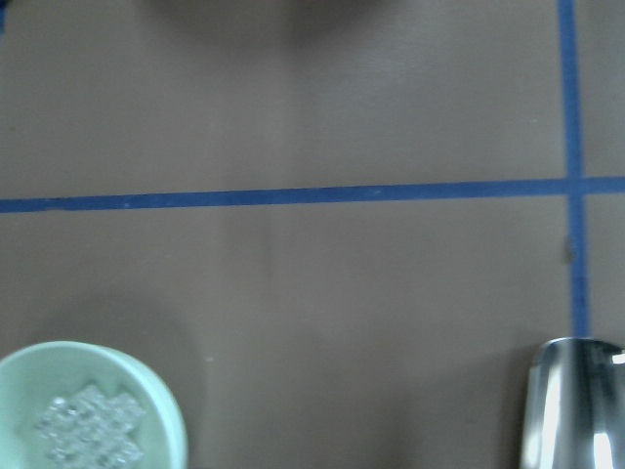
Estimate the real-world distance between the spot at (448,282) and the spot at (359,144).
About 4.1 inches.
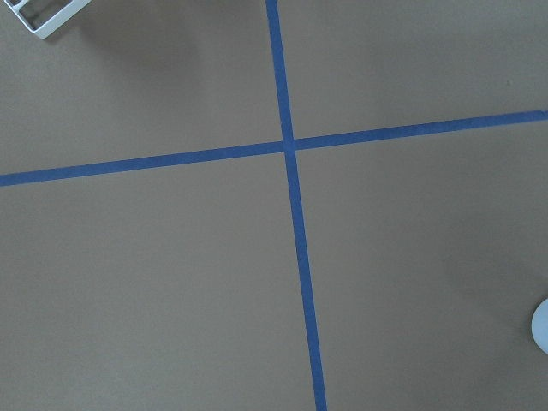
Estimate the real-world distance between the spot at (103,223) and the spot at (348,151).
About 9.0 inches.
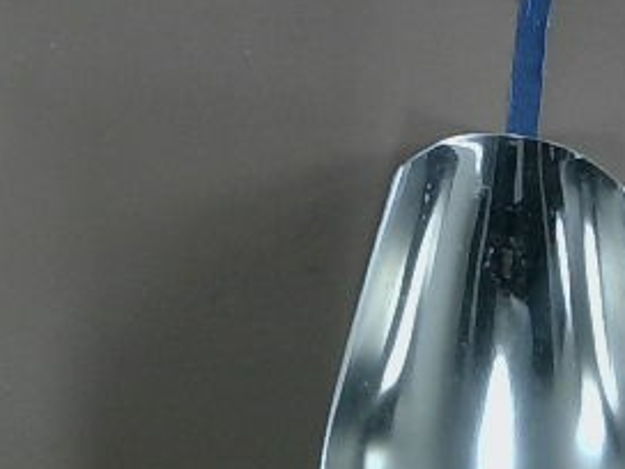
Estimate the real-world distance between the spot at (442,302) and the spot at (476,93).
About 2.6 inches.
